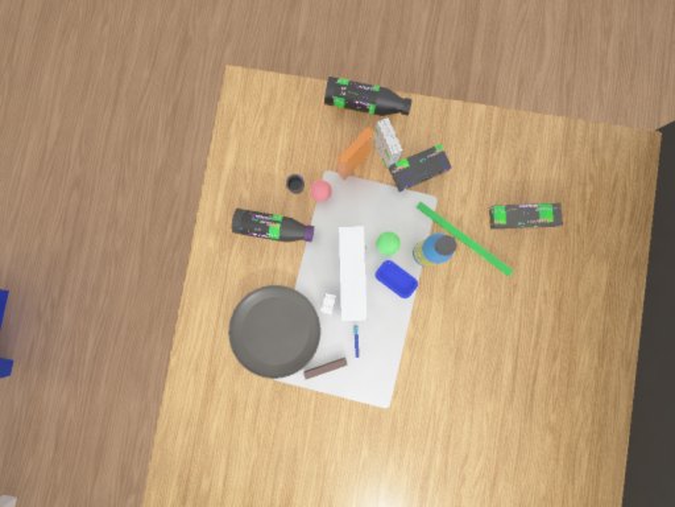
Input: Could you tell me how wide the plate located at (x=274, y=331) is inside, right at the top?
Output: 161 mm
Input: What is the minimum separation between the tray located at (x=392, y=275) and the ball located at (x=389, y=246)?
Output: 9 mm
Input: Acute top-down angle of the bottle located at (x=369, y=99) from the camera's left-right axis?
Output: 12°
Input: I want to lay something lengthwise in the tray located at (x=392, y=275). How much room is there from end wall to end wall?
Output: 64 mm
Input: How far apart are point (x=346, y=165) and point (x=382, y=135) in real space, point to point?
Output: 83 mm
